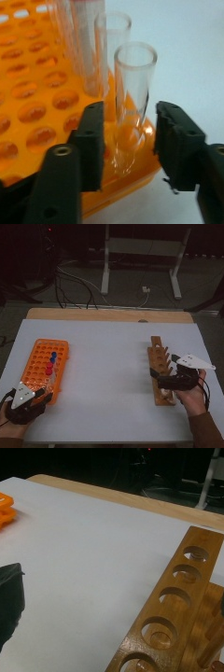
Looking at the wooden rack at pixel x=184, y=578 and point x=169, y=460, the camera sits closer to the wooden rack at pixel x=184, y=578.
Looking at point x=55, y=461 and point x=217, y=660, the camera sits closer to point x=217, y=660.
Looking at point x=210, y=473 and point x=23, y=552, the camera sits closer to point x=23, y=552.
